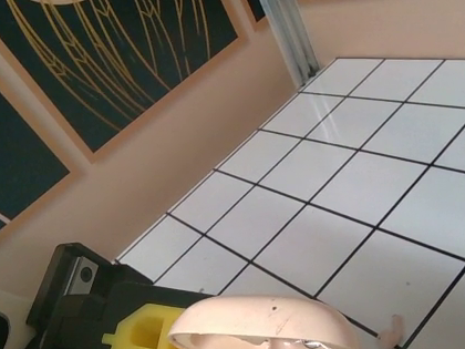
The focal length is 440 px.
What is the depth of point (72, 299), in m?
0.152
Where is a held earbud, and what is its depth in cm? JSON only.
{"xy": [395, 331], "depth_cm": 35.6}
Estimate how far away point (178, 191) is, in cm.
68.2
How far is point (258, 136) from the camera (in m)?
0.684
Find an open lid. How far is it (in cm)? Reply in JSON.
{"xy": [265, 334], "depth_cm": 10.6}
